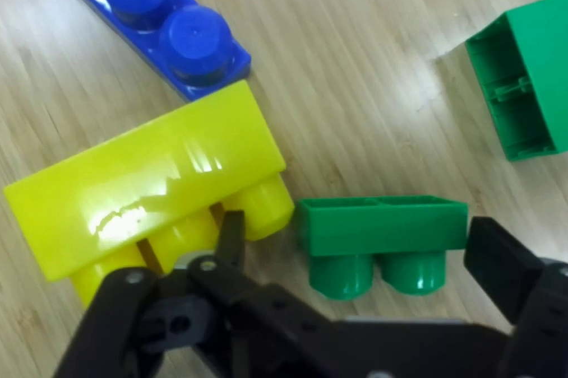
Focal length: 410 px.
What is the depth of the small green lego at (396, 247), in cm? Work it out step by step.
Real size ≈ 6.3 cm
Edge pixels: (304, 250), (465, 245)
Apparent size = sqrt((465 - 304)^2 + (250 - 245)^2) = 161 px
Depth = focal length * real size / apparent size = 410 * 6.3 / 161 = 16.0 cm
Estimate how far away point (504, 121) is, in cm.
19.8
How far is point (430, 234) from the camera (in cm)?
15.9
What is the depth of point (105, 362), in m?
0.080
